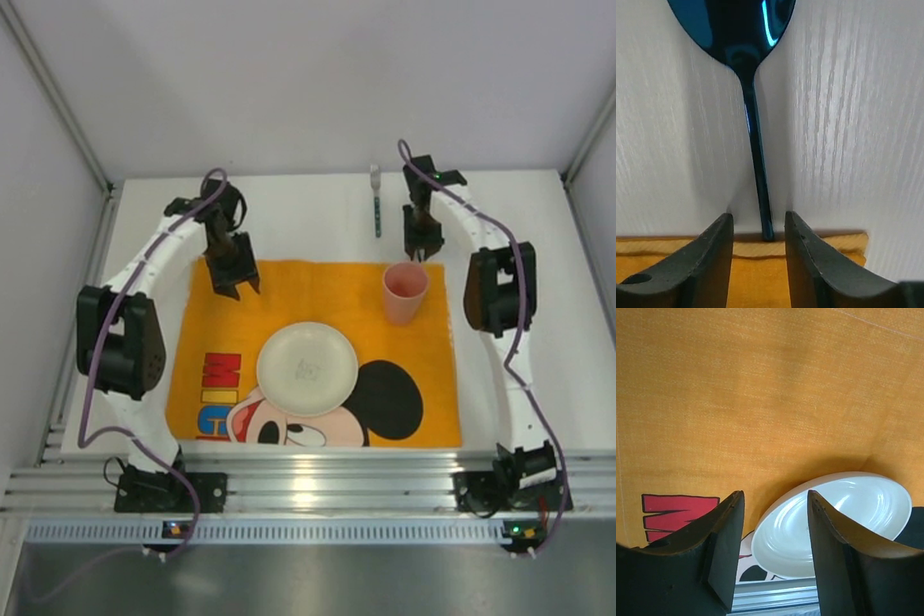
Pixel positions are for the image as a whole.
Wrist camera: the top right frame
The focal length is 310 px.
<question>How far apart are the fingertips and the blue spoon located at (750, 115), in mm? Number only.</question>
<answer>52</answer>
